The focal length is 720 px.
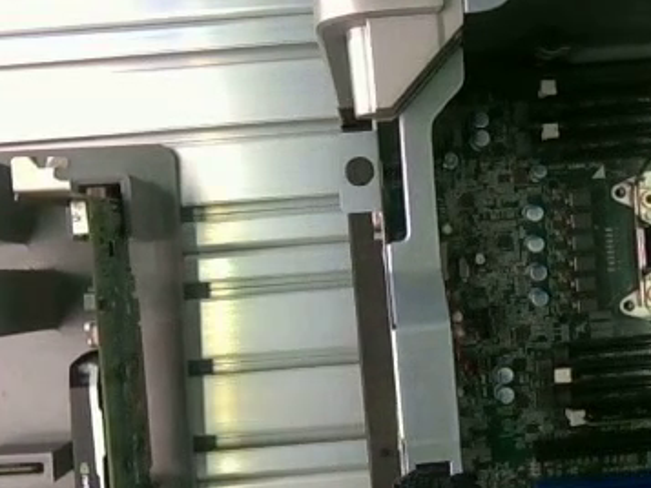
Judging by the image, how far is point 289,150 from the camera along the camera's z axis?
0.377 m

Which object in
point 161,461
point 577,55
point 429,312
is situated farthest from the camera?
point 161,461

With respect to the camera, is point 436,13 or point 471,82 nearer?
point 436,13

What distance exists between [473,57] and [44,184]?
187 millimetres

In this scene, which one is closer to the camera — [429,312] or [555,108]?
[429,312]

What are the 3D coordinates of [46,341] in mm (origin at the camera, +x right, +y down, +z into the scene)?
(-141, 50, 378)

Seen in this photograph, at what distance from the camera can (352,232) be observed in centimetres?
35.2

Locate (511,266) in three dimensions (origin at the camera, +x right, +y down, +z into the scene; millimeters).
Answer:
(91, 11, 345)

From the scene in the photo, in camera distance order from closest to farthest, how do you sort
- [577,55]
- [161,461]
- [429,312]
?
[429,312] < [577,55] < [161,461]

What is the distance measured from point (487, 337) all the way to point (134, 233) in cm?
17.3

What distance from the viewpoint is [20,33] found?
1.289 ft

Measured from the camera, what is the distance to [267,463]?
14.64 inches

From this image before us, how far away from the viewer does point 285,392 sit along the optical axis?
14.66 inches

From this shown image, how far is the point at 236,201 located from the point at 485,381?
0.514 ft

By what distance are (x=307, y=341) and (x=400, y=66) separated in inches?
7.75

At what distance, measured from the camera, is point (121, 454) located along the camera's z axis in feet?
1.010

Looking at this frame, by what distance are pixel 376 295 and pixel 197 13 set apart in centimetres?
17.3

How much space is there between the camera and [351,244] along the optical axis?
35.4 centimetres

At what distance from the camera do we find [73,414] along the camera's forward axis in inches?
11.68

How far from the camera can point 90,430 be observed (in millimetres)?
296

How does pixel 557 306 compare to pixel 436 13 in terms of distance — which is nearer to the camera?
pixel 436 13

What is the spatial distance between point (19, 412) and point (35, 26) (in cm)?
19.9

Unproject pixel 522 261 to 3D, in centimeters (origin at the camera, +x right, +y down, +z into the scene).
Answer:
(9.7, 0.9, 34.4)
